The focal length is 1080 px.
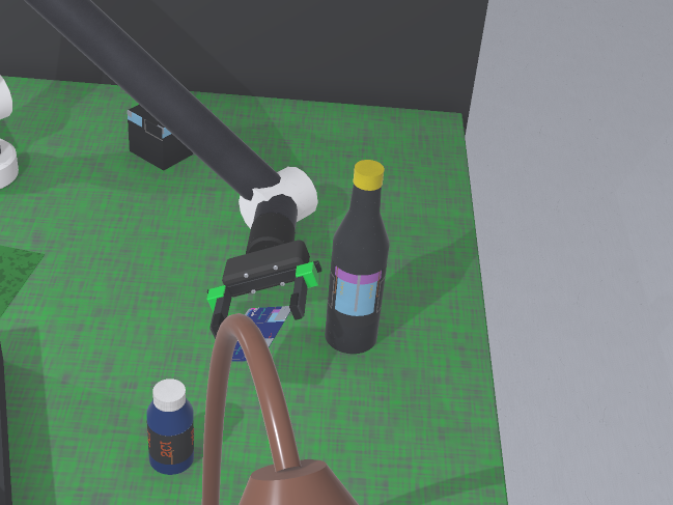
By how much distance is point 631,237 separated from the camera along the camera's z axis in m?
2.598

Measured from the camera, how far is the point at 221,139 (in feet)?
4.151

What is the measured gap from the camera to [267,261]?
117.7 centimetres

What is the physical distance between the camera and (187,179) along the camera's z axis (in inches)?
56.73

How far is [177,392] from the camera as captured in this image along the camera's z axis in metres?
1.012

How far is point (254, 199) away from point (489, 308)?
45.79 inches

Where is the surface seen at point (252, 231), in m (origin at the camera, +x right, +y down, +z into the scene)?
(-0.096, -0.024, 1.232)

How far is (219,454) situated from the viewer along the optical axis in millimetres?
804

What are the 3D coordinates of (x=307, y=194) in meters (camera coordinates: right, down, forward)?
(-0.035, -0.071, 1.314)

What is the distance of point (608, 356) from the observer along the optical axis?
2266mm

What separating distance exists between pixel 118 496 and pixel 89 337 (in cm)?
22.4

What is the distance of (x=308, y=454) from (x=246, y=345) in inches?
20.23

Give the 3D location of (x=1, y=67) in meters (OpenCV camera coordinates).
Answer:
(-0.493, -0.272, 1.603)

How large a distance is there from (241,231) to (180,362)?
241 millimetres

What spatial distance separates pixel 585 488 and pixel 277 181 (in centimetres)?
101.0

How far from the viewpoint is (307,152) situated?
151.2 centimetres

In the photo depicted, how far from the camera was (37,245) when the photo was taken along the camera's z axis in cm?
131.3
